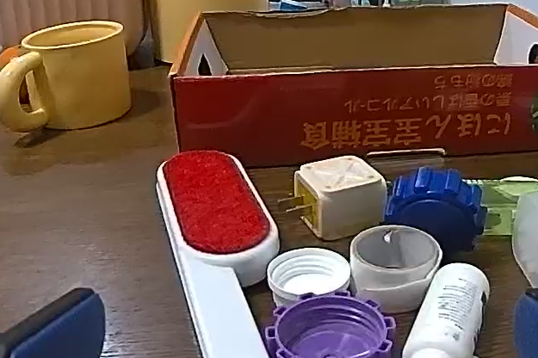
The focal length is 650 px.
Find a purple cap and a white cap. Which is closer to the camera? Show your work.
Purple cap: pixel (330, 342), depth ≈ 27.2 cm
White cap: pixel (308, 274), depth ≈ 30.8 cm
Comparison: 27.2 < 30.8
Closer: purple cap
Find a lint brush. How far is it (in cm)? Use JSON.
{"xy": [220, 251], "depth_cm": 31.1}
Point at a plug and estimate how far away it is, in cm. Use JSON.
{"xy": [338, 197], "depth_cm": 35.7}
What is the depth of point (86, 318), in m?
0.126
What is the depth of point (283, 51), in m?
0.649
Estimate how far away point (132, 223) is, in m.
0.388
